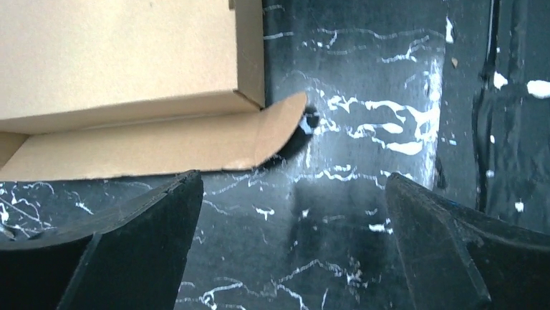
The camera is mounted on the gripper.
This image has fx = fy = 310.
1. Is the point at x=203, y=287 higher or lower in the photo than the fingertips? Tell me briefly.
In the photo, the point at x=203, y=287 appears lower than the fingertips.
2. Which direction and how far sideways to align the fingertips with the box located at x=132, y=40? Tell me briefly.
I'd say 12.7 cm to the left.
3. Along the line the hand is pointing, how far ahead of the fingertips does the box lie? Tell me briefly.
Close to 13.1 cm.
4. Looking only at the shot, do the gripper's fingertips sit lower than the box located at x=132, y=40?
Yes.
